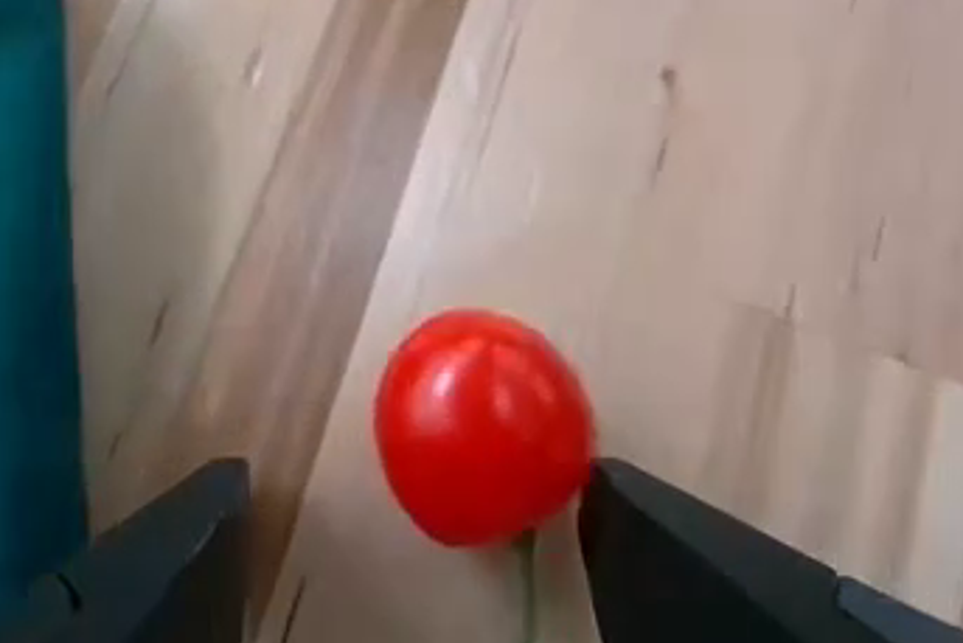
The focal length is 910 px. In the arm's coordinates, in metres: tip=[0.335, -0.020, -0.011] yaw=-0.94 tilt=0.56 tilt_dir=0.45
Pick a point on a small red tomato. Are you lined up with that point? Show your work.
Small red tomato: pixel (484, 411)
Spot straight below the gripper: (432, 507)
Offset right in the image ≈ 0.004 m
Offset up in the image ≈ 0.011 m
Image right, in the arm's axes = (cos(yaw), sin(yaw)) = (cos(-0.94), sin(-0.94)) = (0.590, -0.808)
Image up, in the arm's axes = (-sin(yaw), cos(yaw)) = (0.808, 0.590)
Move = offset right · image right + offset up · image up = 0.004 · (0.590, -0.808) + 0.011 · (0.808, 0.590) = (0.011, 0.003) m
Goal = tip + move = (0.335, -0.020) + (0.011, 0.003) = (0.346, -0.017) m
Distance to move = √(0.011² + 0.003²) = 0.011 m
Lined up (within 0.02 m)? 0.011 < 0.02, so yes
